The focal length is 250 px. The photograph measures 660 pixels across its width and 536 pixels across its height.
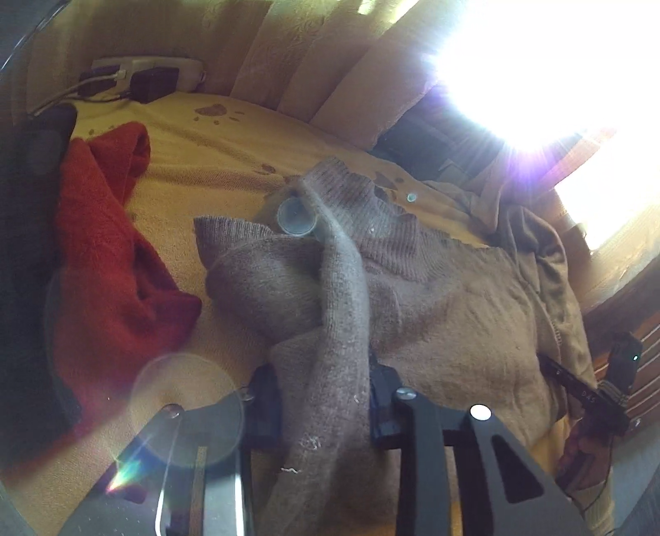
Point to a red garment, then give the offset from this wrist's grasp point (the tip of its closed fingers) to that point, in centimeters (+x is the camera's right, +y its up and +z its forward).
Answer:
(107, 264), offset (-8.7, 4.1, -5.8)

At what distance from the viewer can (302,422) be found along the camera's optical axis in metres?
0.071

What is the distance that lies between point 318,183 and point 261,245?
8.9 cm

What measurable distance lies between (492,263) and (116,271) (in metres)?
0.367

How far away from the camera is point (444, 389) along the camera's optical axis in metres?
0.129

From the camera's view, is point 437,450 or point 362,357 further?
point 362,357

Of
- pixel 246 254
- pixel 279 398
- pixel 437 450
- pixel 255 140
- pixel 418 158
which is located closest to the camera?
pixel 437 450

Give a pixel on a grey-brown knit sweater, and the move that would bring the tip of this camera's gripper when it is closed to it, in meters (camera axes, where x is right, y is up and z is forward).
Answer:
(433, 305), offset (0.075, 0.017, 0.033)

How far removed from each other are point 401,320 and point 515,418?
13.8 cm

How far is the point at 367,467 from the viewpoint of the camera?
70mm

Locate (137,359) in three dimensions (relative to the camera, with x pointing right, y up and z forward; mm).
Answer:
(-73, -31, 75)

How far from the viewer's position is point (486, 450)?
5.1 cm

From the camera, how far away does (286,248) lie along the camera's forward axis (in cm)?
11.2

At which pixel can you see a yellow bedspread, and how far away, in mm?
(214, 165), 177 mm

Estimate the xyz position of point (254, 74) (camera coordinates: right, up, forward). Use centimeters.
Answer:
(-8.8, 25.8, 23.0)

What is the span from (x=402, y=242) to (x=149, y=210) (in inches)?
7.44

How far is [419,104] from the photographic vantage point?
0.246m

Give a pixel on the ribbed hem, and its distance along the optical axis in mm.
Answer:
[363, 206], 188 mm

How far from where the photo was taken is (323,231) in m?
0.123

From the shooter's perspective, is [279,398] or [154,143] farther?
[154,143]

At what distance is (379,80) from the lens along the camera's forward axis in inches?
8.14
